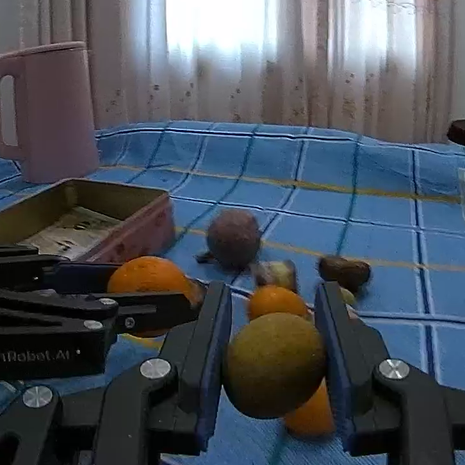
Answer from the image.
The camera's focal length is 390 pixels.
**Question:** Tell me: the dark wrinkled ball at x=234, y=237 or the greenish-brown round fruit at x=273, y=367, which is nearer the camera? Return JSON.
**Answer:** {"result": "greenish-brown round fruit"}

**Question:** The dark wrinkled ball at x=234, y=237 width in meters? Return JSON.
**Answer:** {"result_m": 0.044}

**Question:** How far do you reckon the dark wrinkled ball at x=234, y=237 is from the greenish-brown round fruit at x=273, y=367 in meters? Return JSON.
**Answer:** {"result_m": 0.228}

